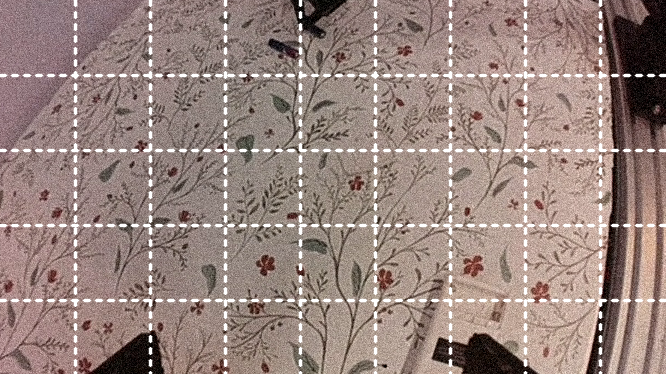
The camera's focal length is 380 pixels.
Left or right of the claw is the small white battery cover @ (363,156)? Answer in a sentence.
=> The answer is right.
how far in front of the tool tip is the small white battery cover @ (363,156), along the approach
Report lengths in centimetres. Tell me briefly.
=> Roughly 25.1 cm.
